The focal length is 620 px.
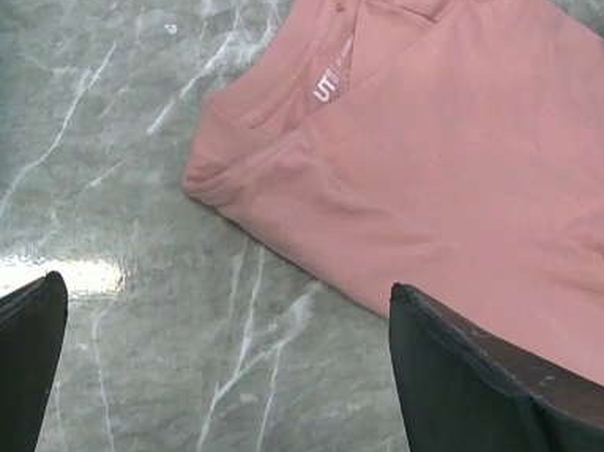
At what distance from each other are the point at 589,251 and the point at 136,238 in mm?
281

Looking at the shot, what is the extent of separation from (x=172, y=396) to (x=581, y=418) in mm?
272

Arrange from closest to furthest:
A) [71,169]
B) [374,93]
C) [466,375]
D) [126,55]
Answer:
[466,375], [71,169], [126,55], [374,93]

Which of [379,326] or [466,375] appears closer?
[466,375]

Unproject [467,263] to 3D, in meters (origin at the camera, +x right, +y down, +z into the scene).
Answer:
(0.097, 0.022, 0.372)

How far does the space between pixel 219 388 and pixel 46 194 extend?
0.454ft

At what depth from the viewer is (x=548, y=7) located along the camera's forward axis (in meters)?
0.429

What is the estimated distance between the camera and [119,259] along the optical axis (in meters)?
0.323

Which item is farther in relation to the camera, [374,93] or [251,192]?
[374,93]

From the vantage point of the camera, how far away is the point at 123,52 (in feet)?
1.134

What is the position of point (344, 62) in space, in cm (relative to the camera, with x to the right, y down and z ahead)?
(2.5, -9.9, 37.5)

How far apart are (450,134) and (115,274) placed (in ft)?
0.706

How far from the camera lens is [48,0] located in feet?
1.111

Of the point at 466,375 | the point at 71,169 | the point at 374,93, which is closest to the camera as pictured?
the point at 466,375

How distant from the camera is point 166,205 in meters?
0.336

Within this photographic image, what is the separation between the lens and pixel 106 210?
32.6cm

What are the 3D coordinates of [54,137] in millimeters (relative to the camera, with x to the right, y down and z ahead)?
(-135, -48, 325)

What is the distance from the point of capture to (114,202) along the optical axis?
1.076 ft

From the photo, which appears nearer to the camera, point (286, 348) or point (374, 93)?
point (286, 348)

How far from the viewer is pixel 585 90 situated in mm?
424

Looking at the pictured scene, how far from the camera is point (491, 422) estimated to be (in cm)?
8.9

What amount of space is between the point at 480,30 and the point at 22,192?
298 millimetres

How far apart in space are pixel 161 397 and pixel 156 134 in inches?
5.64
